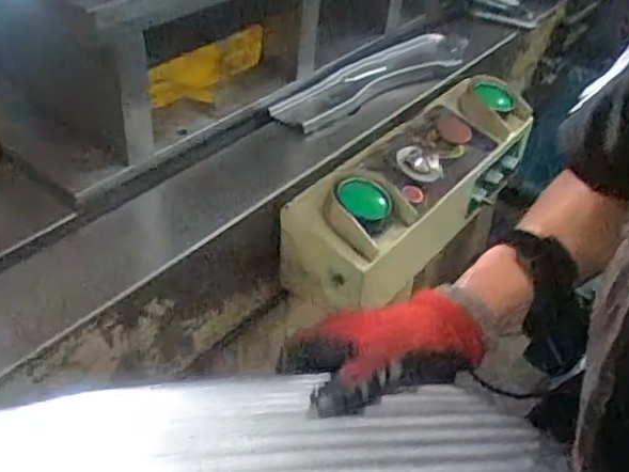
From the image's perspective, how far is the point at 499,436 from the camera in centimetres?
36.3

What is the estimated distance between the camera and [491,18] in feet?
4.021

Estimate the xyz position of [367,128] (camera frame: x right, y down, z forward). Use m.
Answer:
(0.078, -0.158, 0.930)

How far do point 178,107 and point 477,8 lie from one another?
0.683 meters

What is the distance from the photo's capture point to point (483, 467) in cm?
34.1

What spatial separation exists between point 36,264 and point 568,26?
4.053 feet

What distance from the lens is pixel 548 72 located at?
1420 millimetres

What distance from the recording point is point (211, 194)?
81.1cm

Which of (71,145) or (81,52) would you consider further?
(81,52)

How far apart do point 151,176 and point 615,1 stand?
3.548 ft

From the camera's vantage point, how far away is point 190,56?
0.842 metres

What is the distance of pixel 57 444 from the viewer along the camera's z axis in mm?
388

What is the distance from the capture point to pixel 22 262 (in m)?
0.656

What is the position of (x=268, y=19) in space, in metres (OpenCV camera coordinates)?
(-0.067, -0.315, 0.914)

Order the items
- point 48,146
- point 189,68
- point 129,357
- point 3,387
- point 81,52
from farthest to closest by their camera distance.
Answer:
1. point 81,52
2. point 189,68
3. point 48,146
4. point 129,357
5. point 3,387

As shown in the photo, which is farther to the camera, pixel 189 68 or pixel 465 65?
pixel 465 65

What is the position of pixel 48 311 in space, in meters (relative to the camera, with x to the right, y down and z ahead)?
(-0.271, 0.077, 0.633)

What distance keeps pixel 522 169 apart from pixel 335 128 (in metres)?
0.324

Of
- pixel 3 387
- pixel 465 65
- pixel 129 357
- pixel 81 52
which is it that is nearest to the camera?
pixel 3 387

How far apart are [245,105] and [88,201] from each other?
0.930 ft

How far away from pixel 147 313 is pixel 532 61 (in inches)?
42.72

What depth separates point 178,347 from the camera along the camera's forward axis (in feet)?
2.542

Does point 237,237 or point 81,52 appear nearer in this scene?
point 237,237
